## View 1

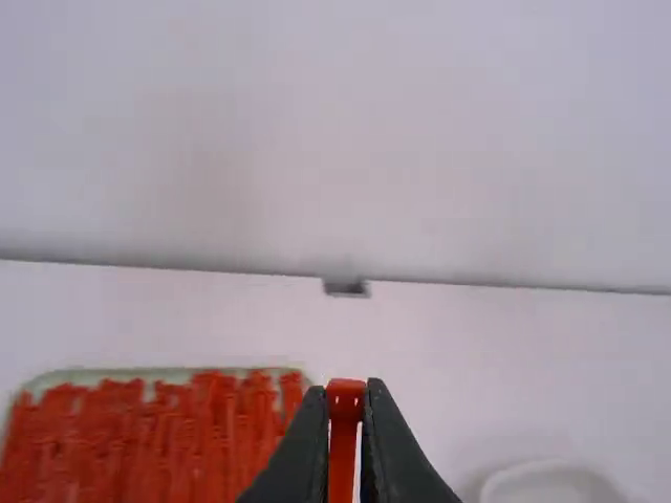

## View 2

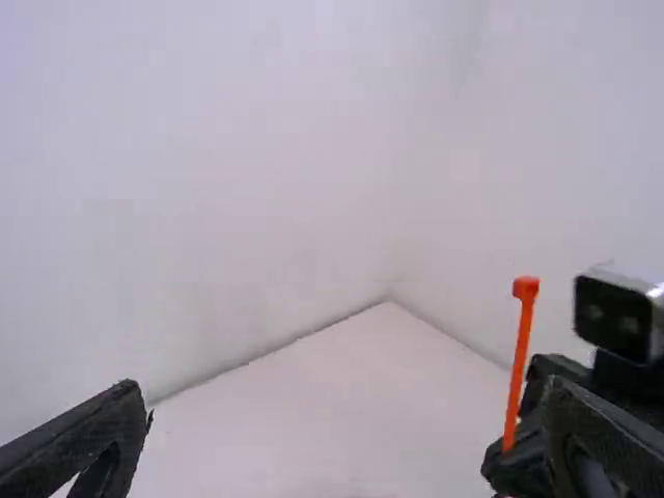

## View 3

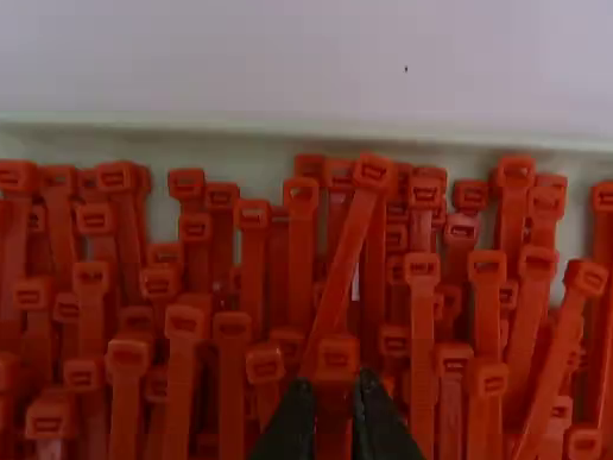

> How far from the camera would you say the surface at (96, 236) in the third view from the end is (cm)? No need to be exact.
The camera depth at the surface at (96, 236) in the third view from the end is 45 cm.
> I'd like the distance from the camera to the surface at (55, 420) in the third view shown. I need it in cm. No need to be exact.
The camera sees the surface at (55, 420) in the third view shown at a depth of 11 cm.
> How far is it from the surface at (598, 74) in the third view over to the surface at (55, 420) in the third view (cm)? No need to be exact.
From the surface at (598, 74) in the third view to the surface at (55, 420) in the third view it is 18 cm.
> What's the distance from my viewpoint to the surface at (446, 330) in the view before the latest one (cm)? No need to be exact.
The camera depth at the surface at (446, 330) in the view before the latest one is 103 cm.
